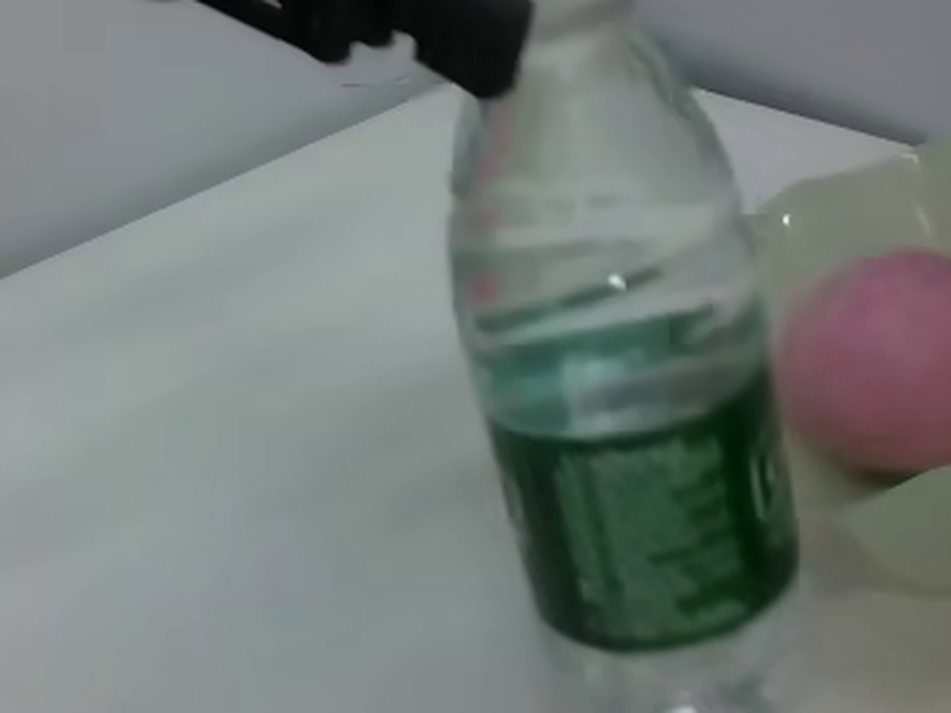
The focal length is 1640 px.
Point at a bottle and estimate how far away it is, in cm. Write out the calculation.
Position in the image: (602, 272)
Opposite edges: (460, 336), (756, 281)
Apparent size = √((756 - 460)² + (336 - 281)²) = 301 px
Real size ≈ 5.9 cm
Depth = focal length × real size / apparent size = 1640 × 5.9 / 301 = 32.1 cm
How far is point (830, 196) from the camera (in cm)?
50.4
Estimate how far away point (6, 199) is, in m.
0.838
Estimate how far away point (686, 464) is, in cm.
32.5
